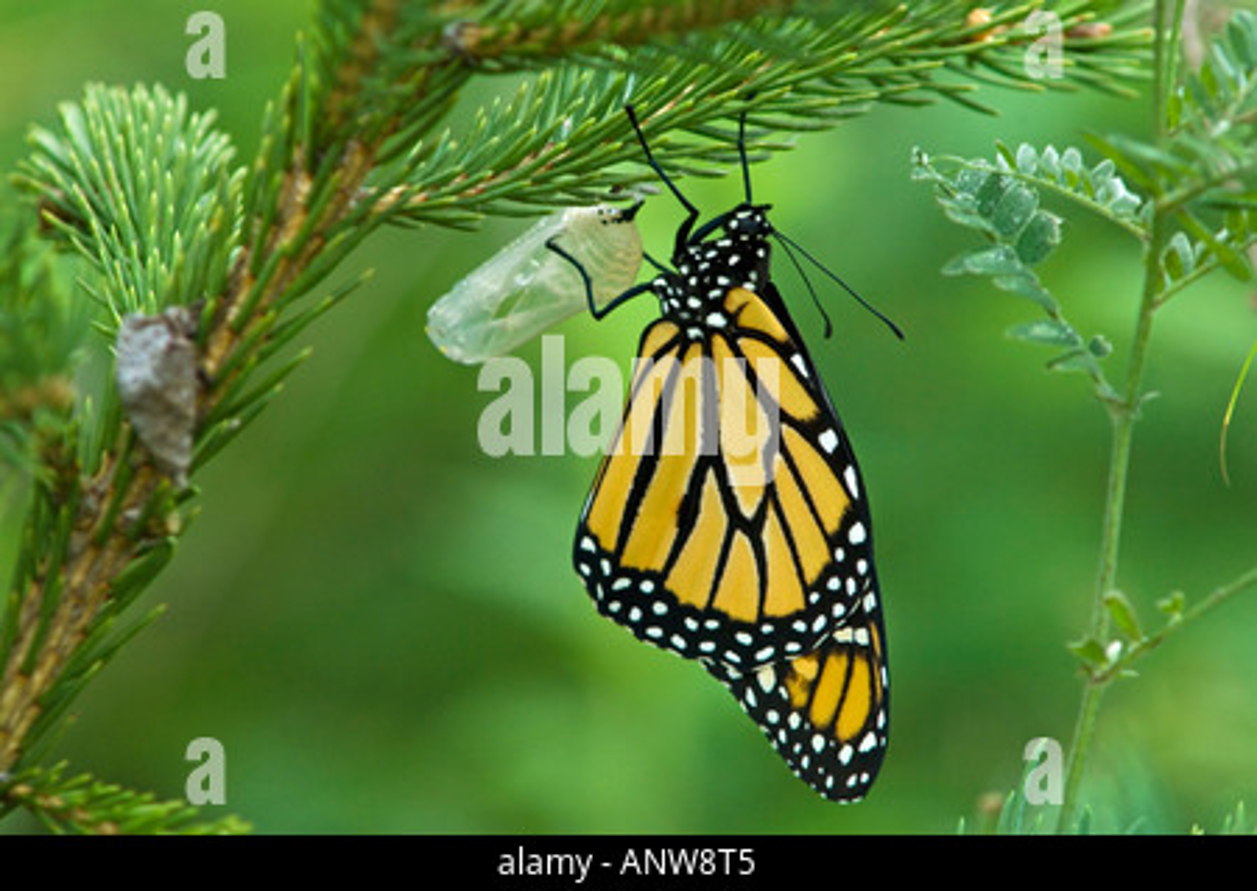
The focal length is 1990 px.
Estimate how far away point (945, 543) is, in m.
0.250
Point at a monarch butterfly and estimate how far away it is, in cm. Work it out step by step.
Position in the image: (736, 509)
Edge pixels: (629, 107), (825, 794)
Size in the image = √((825 − 629)² + (794 − 107)²) = 714 px
Physical size ≈ 7.3 cm
Depth = focal length × physical size ÷ size in the image = 1990 × 7.3 ÷ 714 = 20.3 cm
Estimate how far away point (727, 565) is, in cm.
20.5
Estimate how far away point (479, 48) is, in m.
0.125
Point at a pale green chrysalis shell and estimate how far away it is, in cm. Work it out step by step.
Position in the image: (537, 283)
Edge pixels: (434, 342), (635, 224)
Size in the image = √((635 − 434)² + (342 − 224)²) = 233 px
Physical size ≈ 2.1 cm
Depth = focal length × physical size ÷ size in the image = 1990 × 2.1 ÷ 233 = 17.9 cm
